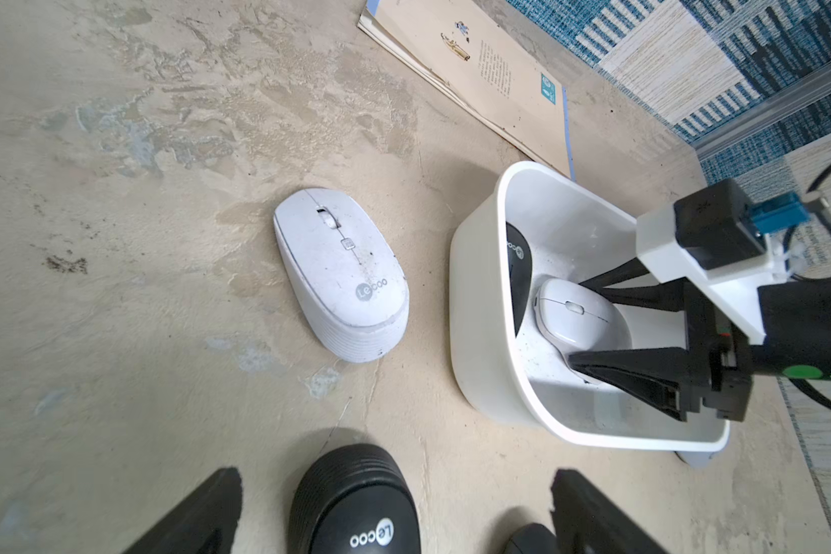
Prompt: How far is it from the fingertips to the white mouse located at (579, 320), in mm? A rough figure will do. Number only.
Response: 228

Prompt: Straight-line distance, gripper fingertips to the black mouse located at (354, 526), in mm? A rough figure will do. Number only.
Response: 62

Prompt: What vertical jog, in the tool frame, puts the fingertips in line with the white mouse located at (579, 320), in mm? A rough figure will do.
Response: down 52

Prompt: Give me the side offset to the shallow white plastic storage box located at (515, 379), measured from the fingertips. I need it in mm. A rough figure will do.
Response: right 54

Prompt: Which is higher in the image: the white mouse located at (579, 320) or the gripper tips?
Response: The white mouse located at (579, 320).

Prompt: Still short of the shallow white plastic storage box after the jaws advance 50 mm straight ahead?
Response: Yes.

